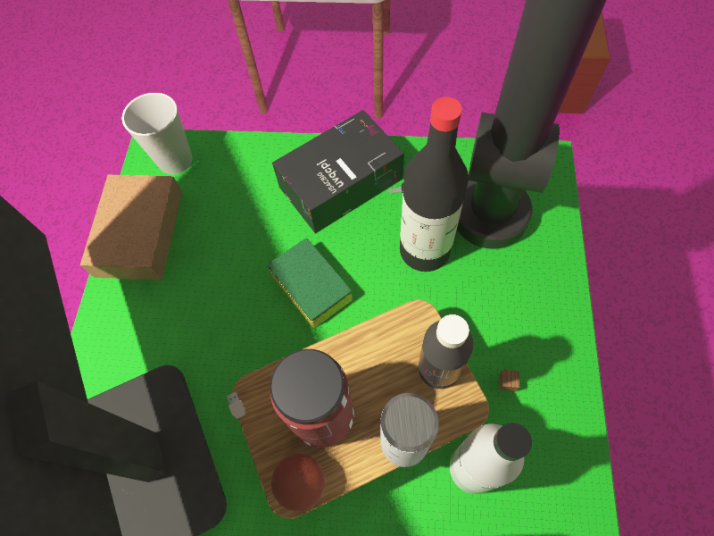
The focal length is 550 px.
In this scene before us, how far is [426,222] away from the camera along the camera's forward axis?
2.216 ft

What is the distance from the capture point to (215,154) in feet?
2.980

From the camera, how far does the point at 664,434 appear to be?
1.322 m

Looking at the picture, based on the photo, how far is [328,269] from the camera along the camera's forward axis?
0.769 metres

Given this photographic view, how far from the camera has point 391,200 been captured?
0.855 metres

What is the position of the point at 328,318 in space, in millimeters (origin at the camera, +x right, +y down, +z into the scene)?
(-40, 71, 774)

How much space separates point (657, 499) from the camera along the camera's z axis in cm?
126.2

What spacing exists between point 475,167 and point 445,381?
0.858ft

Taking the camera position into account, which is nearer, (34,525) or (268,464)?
(34,525)

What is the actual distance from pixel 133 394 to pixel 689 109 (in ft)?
5.987

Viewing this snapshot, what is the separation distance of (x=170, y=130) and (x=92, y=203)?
103.0 cm

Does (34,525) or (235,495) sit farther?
(235,495)

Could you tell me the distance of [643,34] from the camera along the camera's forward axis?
1893 millimetres

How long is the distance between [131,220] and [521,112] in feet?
1.848

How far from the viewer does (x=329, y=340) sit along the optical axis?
0.673 meters

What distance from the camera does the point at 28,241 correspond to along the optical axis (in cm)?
64.5

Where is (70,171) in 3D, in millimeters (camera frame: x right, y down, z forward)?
(-909, -308, 1737)

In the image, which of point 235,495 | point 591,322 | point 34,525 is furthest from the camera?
point 591,322

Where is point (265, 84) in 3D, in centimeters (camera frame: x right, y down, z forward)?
(-31.2, -62.5, 186.3)

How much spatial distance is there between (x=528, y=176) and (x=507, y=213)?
0.356 feet

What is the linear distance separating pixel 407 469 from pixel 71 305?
122.0cm

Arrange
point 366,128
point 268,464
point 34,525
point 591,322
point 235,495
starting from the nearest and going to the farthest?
point 34,525
point 268,464
point 235,495
point 591,322
point 366,128

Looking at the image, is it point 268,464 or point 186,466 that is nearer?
point 268,464
